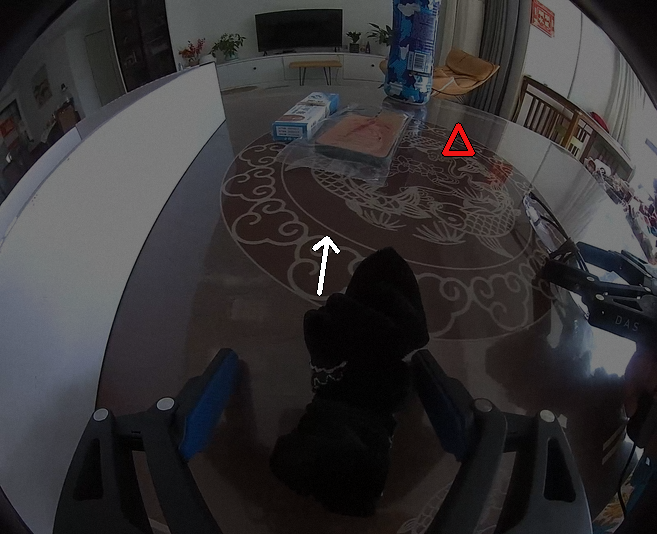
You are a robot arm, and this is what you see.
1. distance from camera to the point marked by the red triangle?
About 27.5 centimeters
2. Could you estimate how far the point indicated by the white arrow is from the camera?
About 16.7 centimeters
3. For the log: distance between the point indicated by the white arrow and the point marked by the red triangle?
About 27.6 centimeters
